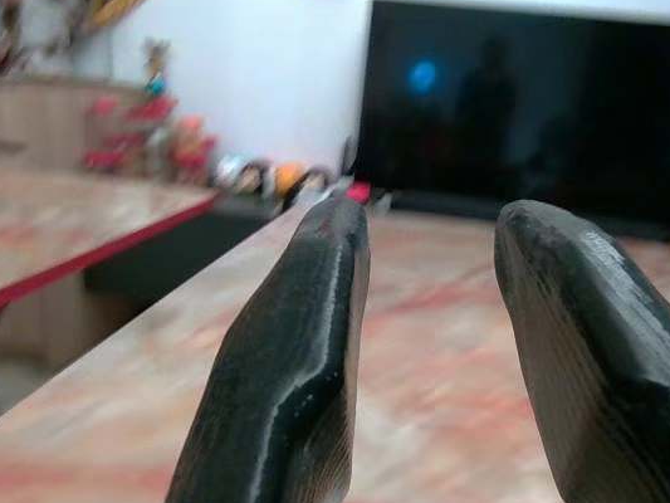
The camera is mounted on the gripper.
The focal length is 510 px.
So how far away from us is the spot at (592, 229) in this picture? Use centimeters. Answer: 7.6 centimeters.
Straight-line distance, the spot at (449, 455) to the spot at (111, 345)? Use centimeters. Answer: 27.9 centimeters.
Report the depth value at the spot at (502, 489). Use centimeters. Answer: 29.0 centimeters.
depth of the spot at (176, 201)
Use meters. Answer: 0.928 meters.
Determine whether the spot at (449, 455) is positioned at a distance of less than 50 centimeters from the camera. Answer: Yes.
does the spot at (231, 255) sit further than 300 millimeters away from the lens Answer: Yes.
